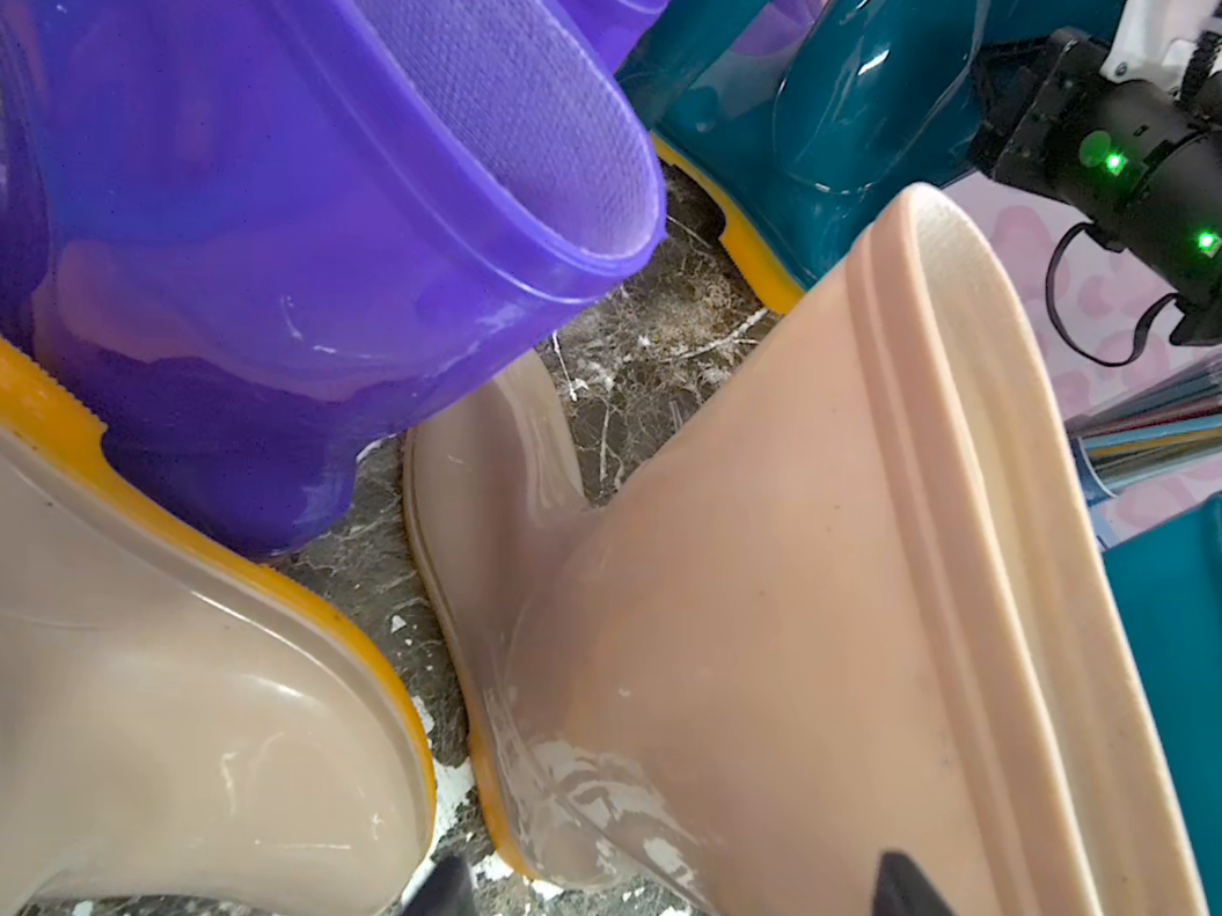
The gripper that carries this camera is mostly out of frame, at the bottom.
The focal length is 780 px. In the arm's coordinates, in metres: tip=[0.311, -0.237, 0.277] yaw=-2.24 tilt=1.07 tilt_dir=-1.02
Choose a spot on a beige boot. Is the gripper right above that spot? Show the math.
Beige boot: pixel (794, 665)
Where the gripper would land: (324, 899)
Offset right in the image ≈ 0.064 m
Offset up in the image ≈ 0.045 m
Image right, in the arm's axes = (cos(yaw), sin(yaw)) = (cos(-2.24), sin(-2.24)) = (-0.620, -0.784)
Image up, in the arm's axes = (-sin(yaw), cos(yaw)) = (0.784, -0.620)
Move = offset right · image right + offset up · image up = 0.064 · (-0.620, -0.784) + 0.045 · (0.784, -0.620) = (-0.004, -0.078) m
Target = tip + move = (0.311, -0.237) + (-0.004, -0.078) = (0.307, -0.315) m
Distance to move = √((-0.004)² + (-0.078)²) = 0.078 m
Lined up (within 0.02 m)? 0.078 ≥ 0.02, so no
